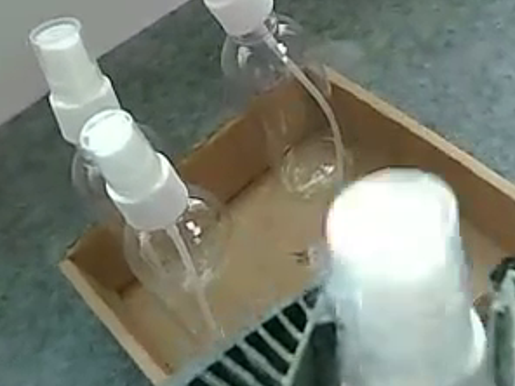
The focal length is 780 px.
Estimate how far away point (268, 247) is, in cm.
36.9
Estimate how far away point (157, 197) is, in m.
0.252
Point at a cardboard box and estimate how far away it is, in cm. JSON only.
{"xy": [279, 225], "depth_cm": 37.5}
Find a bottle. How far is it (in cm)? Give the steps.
Pixel: (270, 68)
Opposite edges: (227, 77), (307, 35)
Span in the image = sqrt((307 - 227)^2 + (77 - 35)^2) = 90 px
Physical span: about 4.0 cm
Depth = focal length * physical span / span in the image = 780 * 4.0 / 90 = 34.7 cm
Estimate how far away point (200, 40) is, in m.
0.473
